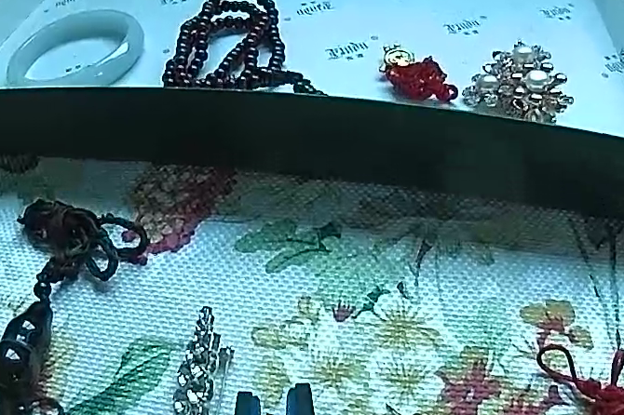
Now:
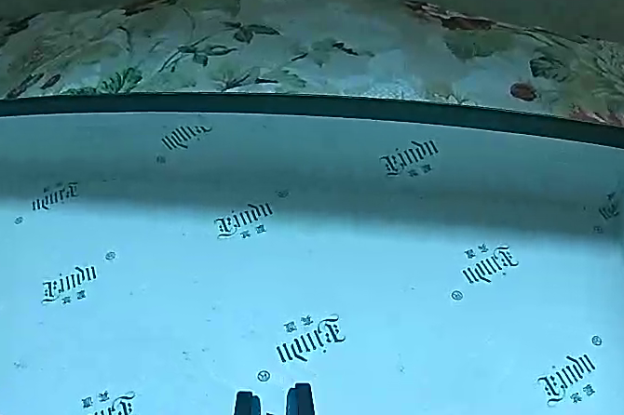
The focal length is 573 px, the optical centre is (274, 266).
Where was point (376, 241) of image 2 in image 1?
out of view
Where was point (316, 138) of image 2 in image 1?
out of view
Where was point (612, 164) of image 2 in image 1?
out of view
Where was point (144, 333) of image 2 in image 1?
out of view
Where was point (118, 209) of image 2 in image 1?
out of view
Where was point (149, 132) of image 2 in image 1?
out of view
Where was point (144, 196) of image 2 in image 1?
out of view
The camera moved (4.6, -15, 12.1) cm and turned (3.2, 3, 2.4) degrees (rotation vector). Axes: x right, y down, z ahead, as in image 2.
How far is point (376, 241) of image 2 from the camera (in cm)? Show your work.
Same point in image 1: out of view, so can't triangulate
Depth by eye ≈ 17.3 cm
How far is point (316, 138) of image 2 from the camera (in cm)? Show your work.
Same point in image 1: out of view, so can't triangulate
Depth by eye ≈ 17.3 cm
